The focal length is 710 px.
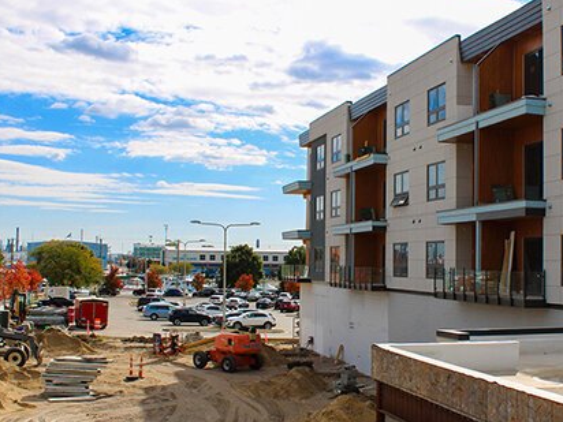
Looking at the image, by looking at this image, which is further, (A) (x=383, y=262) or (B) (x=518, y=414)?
(A) (x=383, y=262)

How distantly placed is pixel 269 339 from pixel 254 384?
21502 millimetres

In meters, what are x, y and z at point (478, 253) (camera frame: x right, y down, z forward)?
(7.02, 1.50, 24.47)

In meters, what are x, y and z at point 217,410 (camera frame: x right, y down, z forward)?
(-2.46, 7.84, 27.90)

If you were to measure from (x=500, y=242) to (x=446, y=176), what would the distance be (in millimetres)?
3939

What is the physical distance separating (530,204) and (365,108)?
18.3 metres

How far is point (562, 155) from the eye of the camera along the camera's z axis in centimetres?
2100

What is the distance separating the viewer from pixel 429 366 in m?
8.65

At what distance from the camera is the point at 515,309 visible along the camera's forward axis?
2260 cm

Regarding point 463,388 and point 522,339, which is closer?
point 463,388

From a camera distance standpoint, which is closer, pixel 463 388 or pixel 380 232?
pixel 463 388

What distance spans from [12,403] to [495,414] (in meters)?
25.6

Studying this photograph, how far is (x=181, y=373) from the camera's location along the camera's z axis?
36.8 meters

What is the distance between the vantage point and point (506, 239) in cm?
2507

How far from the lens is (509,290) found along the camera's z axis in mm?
22144

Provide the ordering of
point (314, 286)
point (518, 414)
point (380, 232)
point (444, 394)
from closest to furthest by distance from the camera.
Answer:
1. point (518, 414)
2. point (444, 394)
3. point (380, 232)
4. point (314, 286)

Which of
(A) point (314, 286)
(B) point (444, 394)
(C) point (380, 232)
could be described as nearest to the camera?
(B) point (444, 394)

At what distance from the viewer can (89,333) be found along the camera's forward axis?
180 ft

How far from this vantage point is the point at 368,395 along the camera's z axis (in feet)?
93.8

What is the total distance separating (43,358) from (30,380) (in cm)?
890

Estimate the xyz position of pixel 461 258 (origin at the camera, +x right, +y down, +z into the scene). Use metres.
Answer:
(7.06, 1.88, 27.10)

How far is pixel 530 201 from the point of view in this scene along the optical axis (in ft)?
70.8

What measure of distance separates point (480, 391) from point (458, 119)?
20.9 m
